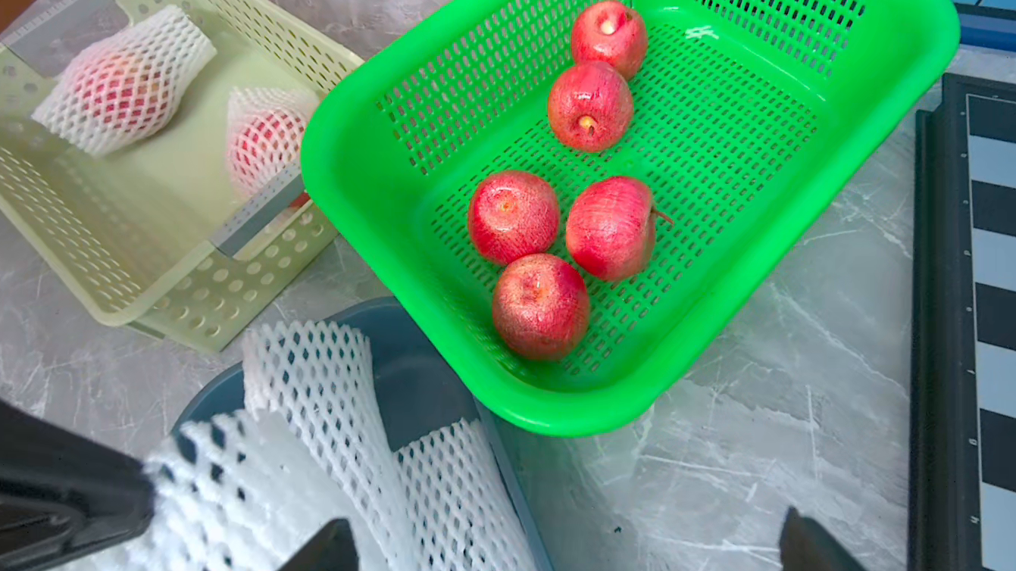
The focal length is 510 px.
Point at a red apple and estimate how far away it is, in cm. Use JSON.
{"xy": [608, 37], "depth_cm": 38.6}
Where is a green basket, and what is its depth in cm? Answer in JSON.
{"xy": [805, 34], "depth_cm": 40.0}
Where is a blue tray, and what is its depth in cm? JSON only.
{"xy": [421, 391], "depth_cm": 33.2}
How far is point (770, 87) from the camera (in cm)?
42.3
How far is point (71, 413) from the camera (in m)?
0.346
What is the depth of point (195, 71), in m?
0.459
